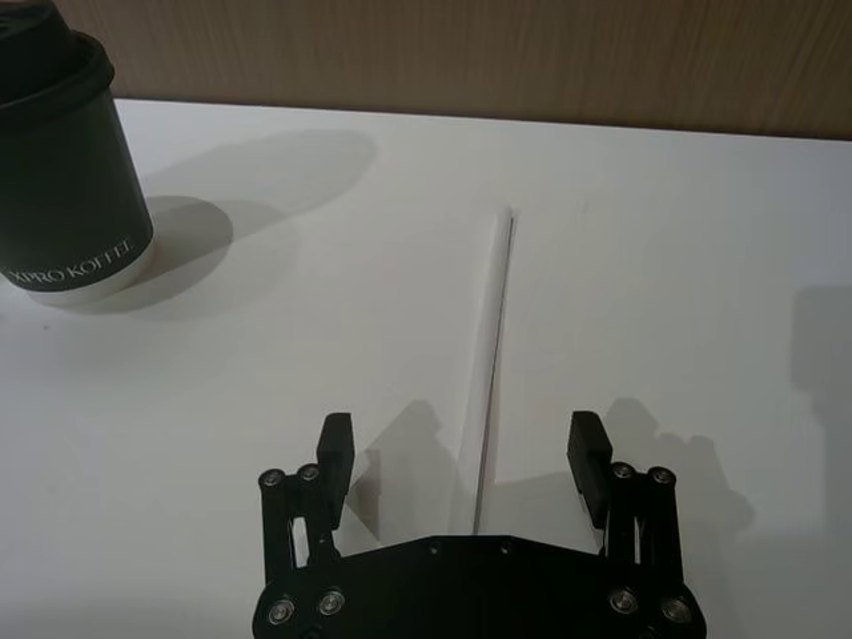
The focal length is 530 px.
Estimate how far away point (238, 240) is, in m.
0.274
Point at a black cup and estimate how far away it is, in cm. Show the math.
Pixel: (75, 220)
Edge pixels: (76, 33), (76, 301)
Span in the image = 301 - 33 = 268 px
Actual span ≈ 11.0 cm
Depth = focal length * actual span / span in the image = 530 * 11.0 / 268 = 21.8 cm
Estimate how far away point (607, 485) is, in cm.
14.7
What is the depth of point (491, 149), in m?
0.338
